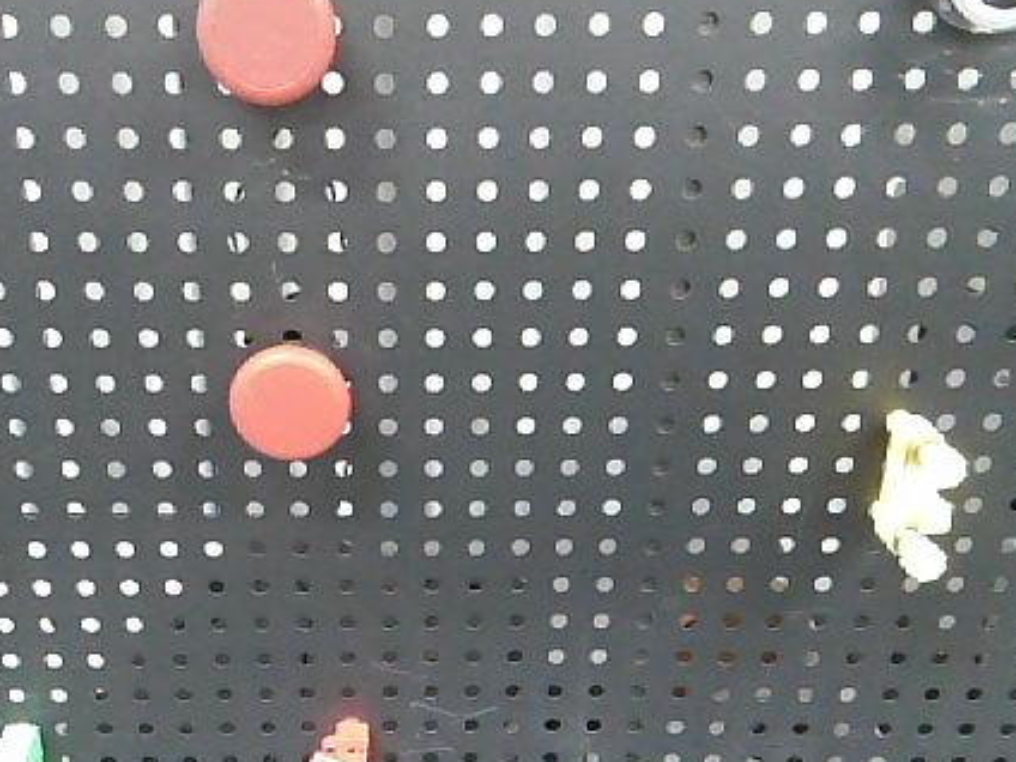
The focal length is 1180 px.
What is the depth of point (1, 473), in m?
0.41
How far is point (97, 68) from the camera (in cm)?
35.4
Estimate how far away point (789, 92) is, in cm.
35.8
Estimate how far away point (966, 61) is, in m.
0.35
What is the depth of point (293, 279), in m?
0.38
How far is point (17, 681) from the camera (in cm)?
44.9
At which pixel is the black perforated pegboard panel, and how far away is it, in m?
(602, 513), 0.418 m
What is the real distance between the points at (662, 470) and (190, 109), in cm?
19.5
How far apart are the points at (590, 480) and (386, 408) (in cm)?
7.6
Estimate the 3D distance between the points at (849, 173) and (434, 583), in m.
0.19
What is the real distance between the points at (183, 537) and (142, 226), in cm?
11.0
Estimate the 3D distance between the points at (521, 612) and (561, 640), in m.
0.02
